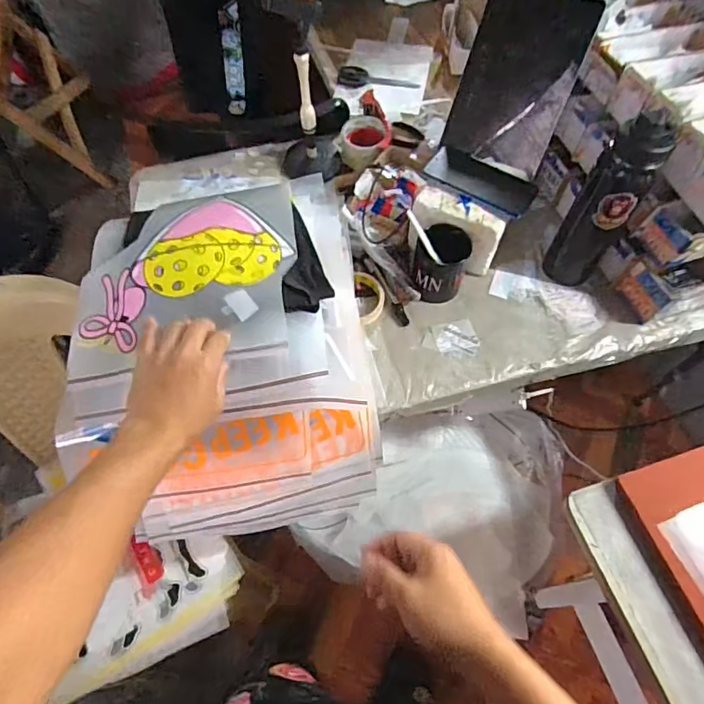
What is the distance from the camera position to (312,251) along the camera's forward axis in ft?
2.162

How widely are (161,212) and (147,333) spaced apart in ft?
0.751

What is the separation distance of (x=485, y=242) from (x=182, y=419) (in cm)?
52.9

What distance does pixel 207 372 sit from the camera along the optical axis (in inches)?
19.28

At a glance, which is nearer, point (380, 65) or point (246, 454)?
point (246, 454)

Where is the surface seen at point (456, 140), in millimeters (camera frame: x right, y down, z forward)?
(180, -364, 842)

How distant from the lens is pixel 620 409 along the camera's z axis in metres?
1.523

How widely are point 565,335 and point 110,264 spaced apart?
0.679 m

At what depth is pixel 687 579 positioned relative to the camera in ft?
1.625

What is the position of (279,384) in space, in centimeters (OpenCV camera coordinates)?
(-8.5, 3.8, 57.0)

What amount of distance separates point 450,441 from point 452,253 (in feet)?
1.415

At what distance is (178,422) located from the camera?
45.8cm

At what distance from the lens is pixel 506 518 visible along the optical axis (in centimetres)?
94.5

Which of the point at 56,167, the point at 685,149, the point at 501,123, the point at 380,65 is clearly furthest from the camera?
the point at 56,167

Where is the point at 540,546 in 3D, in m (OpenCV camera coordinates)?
(0.346, 0.357, 0.897)

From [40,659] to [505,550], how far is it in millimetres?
801

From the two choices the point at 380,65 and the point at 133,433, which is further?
the point at 380,65

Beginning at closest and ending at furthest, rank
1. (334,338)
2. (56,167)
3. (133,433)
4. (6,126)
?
(133,433)
(334,338)
(6,126)
(56,167)

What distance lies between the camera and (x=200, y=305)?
0.583m

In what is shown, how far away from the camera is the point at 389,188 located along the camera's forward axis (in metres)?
0.866

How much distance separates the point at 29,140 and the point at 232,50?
1.080m

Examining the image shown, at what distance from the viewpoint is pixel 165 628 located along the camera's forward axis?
860 mm

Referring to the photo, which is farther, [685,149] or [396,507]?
[396,507]
